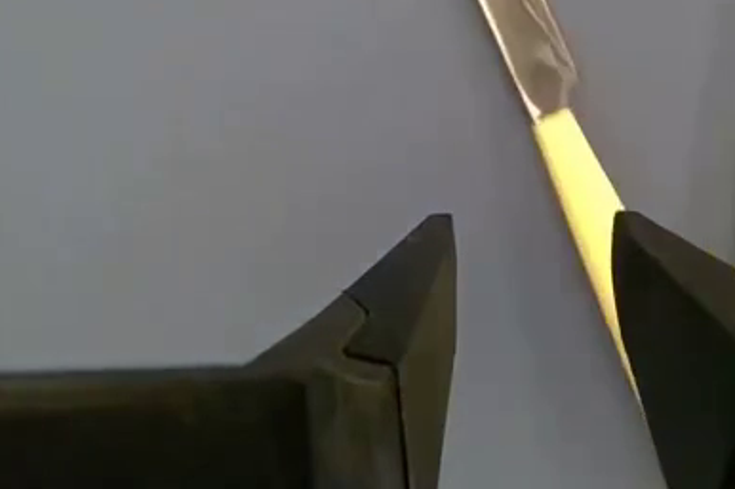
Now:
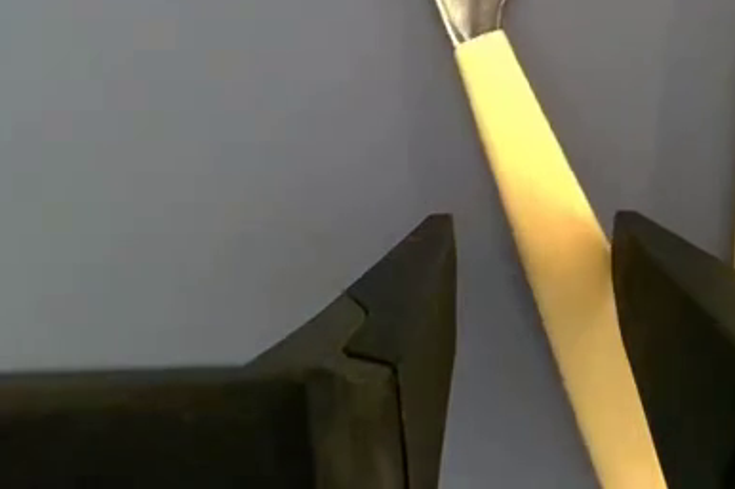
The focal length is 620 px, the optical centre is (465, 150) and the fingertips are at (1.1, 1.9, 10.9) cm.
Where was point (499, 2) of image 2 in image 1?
[567, 89]
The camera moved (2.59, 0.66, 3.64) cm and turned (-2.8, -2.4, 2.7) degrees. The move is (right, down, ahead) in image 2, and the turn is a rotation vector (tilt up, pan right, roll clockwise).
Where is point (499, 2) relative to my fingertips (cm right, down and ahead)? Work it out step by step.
In image 1: (567, 89)
Lens distortion: small
With the camera's turn undone = (567, 89) rotated by (2.8, 2.4, -2.7) degrees = (591, 52)
Parallax in x = 591 - 499 = 92 px
Pixels from centre = 591 - 465 = 126 px
Depth = (focal length * move right - pixels from centre * move ahead) / parallax = (620 * 2.59 - 126 * 3.64) / 92 = (1605.8 - 458.64) / 92 = 1147.16 / 92 = 12.5 cm
Right of the camera = (x - centre x) * depth / focal length = (499 - 465) * 12.5 / 620 = 0.7 cm
Down from the camera = (y - centre y) * depth / focal length = (2 - 150) * 12.5 / 620 = -3.0 cm
Offset = (right, down, depth) - fingertips = (0.7, -3.0, 12.5) - (1.1, 1.9, 10.9) = (-0.4, -4.9, 1.6) cm
If I closed now, would that point be between the fingertips? no
